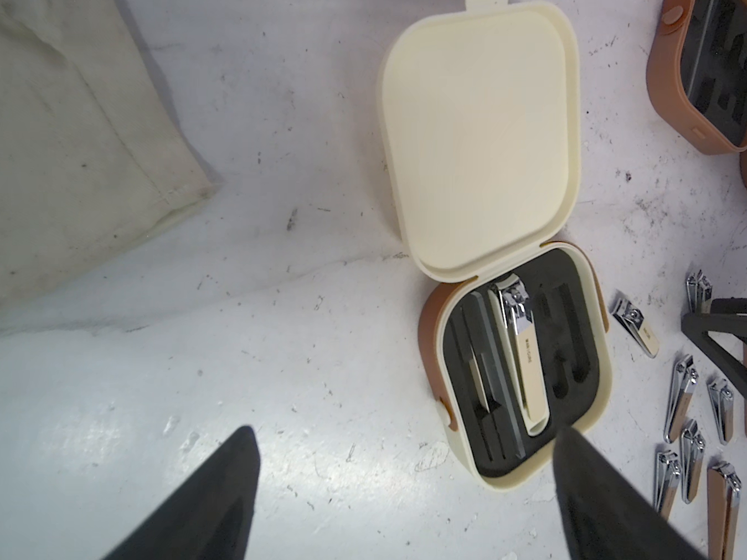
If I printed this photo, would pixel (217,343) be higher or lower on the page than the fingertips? higher
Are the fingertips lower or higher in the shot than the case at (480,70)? lower
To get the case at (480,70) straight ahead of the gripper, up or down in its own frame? up
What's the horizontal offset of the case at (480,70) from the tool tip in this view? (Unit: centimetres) right: 3.1 centimetres
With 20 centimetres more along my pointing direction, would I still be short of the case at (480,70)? no
